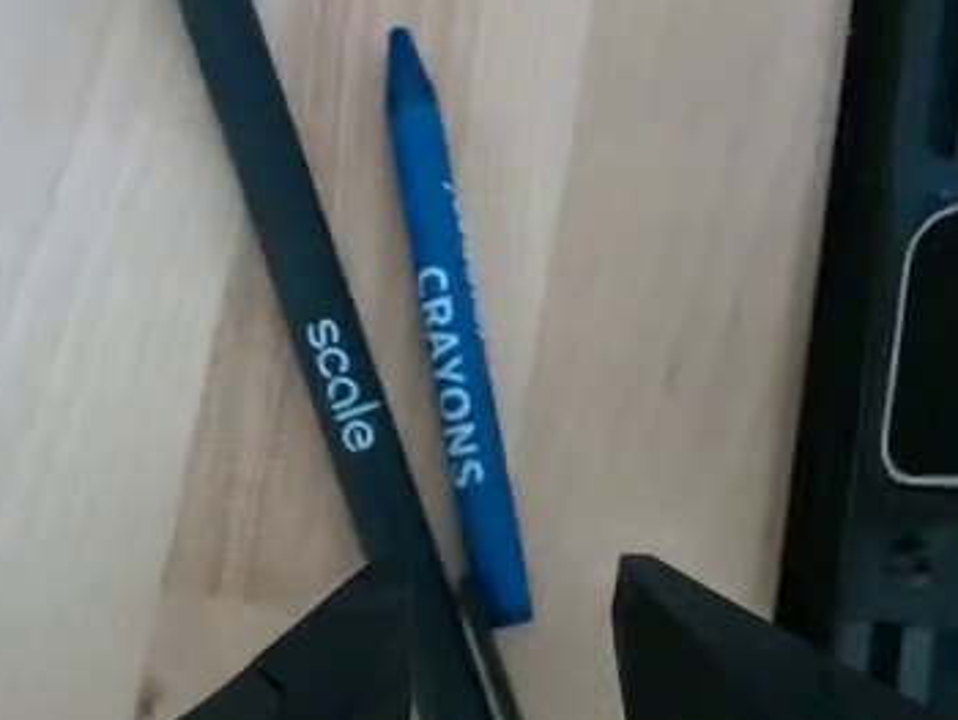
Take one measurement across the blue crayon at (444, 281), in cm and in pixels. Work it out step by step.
Actual size ≈ 8.9 cm
Opposite edges: (398, 28), (507, 626)
Size in pixels = √((507 - 398)² + (626 - 28)²) = 608 px
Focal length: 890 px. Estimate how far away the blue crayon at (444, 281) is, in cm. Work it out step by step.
Distance from the camera = focal length · actual size / size in pixels = 890 · 8.9 / 608 = 13.0 cm
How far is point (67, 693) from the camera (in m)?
0.115
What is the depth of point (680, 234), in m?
0.144
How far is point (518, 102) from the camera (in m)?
0.139
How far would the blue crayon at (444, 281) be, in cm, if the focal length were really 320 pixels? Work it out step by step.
Distance from the camera = focal length · actual size / size in pixels = 320 · 8.9 / 608 = 4.7 cm
